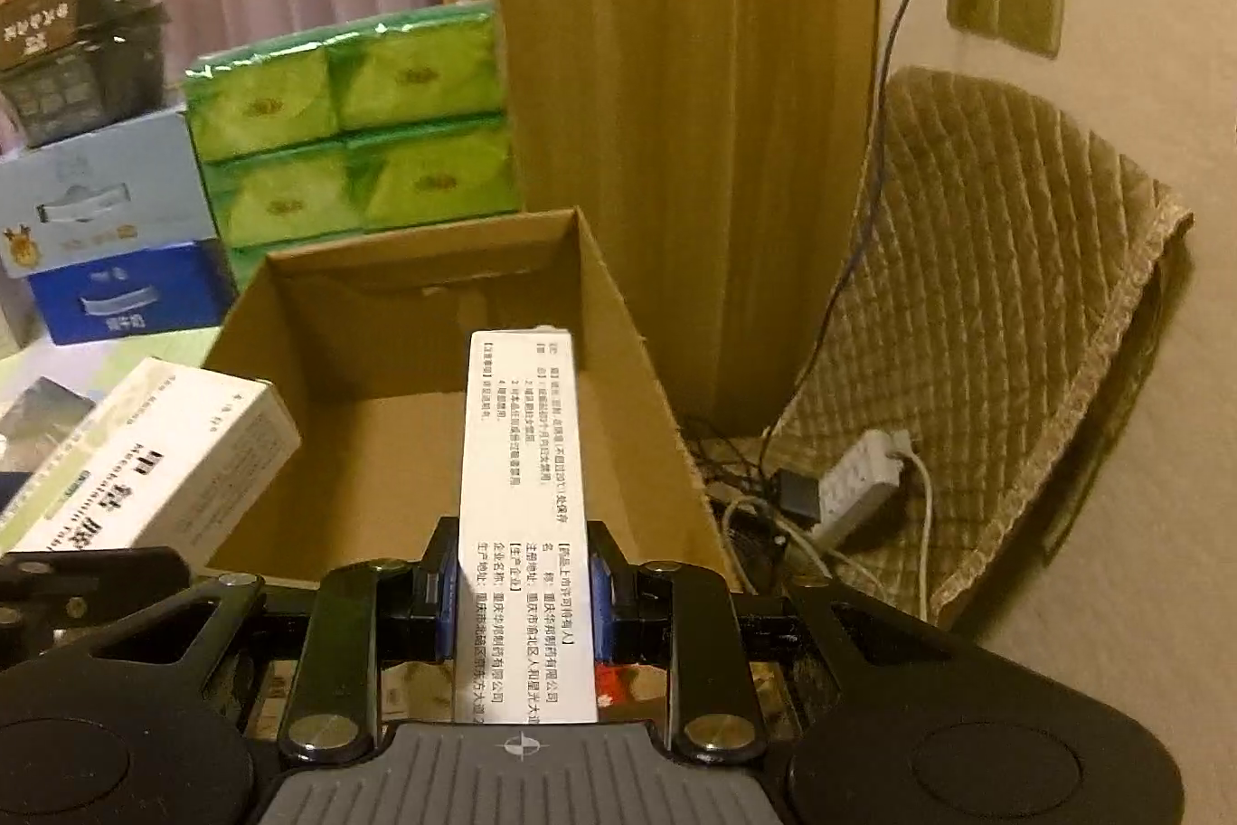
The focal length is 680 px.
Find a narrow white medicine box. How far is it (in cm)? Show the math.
Position in the image: (524, 500)
Edges: (459, 525), (586, 525)
Size in the image = 586 - 459 = 127 px
Real size ≈ 2.3 cm
Depth = focal length · real size / size in the image = 680 · 2.3 / 127 = 12.3 cm
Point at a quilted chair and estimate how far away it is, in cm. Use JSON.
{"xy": [1003, 310], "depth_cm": 49.2}
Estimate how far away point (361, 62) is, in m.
0.47
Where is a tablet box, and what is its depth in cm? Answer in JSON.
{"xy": [162, 464], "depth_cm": 17.0}
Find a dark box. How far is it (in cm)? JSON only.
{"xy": [71, 39], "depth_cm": 43.4}
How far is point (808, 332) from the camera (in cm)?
93.5
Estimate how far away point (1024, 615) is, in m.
0.55
